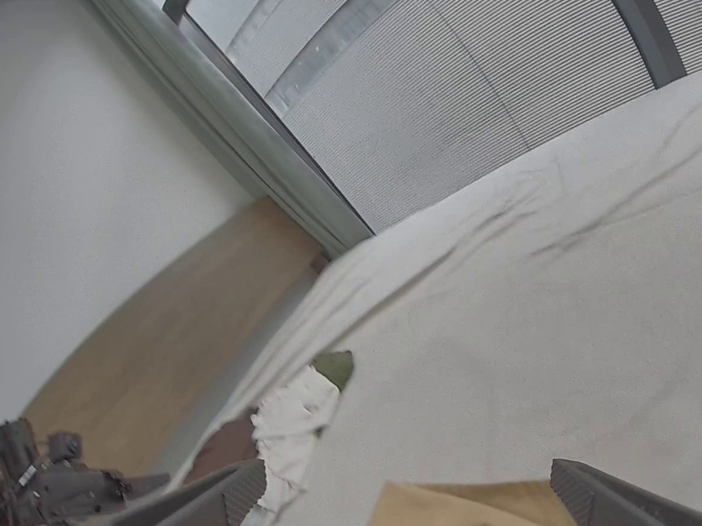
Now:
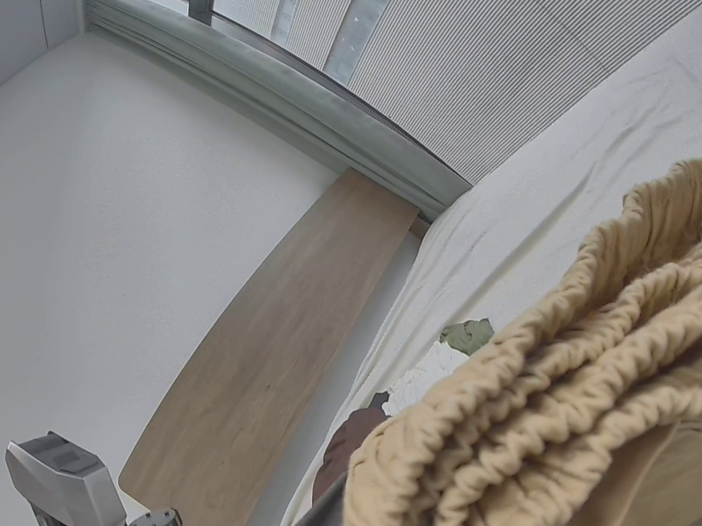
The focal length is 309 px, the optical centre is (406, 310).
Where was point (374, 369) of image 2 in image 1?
[252, 386]
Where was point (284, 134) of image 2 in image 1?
[213, 148]
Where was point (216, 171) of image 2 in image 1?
[140, 167]
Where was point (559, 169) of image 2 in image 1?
[440, 236]
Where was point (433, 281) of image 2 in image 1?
[319, 315]
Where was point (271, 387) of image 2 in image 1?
[150, 393]
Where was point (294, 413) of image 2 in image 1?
[170, 422]
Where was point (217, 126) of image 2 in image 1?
[153, 122]
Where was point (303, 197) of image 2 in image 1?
[216, 213]
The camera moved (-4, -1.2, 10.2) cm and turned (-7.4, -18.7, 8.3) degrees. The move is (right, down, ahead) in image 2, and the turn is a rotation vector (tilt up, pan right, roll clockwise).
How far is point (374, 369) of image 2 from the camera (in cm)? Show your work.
In image 1: (252, 386)
Lens distortion: too large to triangulate
Depth ≈ 89.8 cm
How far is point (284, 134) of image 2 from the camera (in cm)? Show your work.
In image 1: (213, 148)
Lens distortion: too large to triangulate
Depth ≈ 125.8 cm
